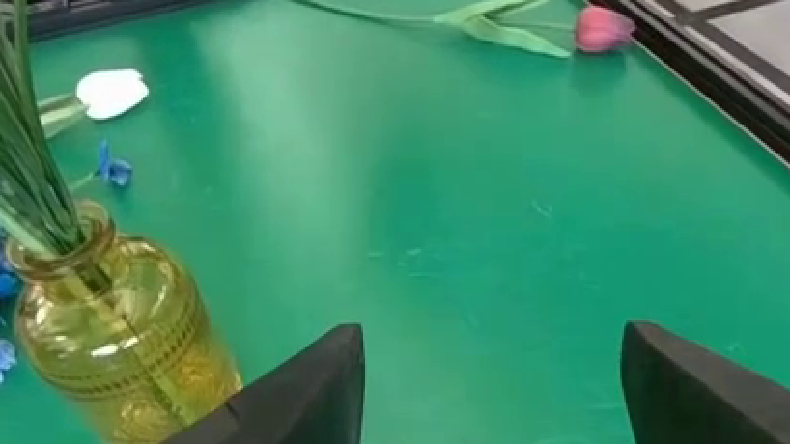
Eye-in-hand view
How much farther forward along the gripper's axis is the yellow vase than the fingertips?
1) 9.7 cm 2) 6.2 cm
1) 9.7 cm
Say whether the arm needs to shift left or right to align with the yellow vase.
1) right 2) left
2) left
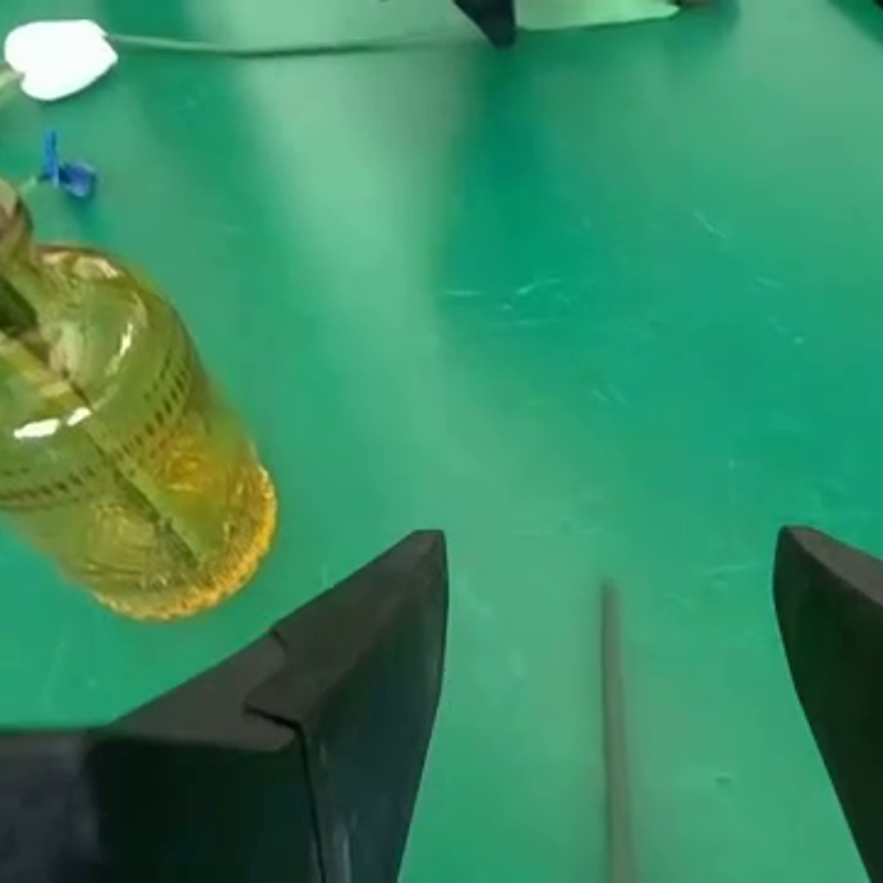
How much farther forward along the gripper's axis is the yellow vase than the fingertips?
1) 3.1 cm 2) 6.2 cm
2) 6.2 cm
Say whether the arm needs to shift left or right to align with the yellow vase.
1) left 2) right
1) left
